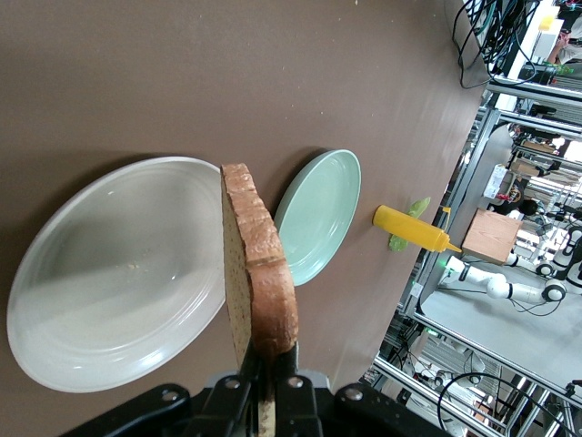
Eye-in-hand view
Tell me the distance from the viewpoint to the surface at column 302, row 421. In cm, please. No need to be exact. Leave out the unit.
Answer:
9
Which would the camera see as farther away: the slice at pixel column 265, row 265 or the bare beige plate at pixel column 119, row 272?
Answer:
bare beige plate
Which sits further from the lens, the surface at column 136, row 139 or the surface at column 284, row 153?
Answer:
surface at column 284, row 153
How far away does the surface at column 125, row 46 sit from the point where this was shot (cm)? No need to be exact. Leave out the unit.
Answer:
22
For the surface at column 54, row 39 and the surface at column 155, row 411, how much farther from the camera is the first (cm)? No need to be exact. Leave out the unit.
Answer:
9
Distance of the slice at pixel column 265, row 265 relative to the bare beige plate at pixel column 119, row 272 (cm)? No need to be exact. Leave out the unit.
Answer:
18
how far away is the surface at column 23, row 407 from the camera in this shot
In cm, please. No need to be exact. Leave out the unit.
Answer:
26
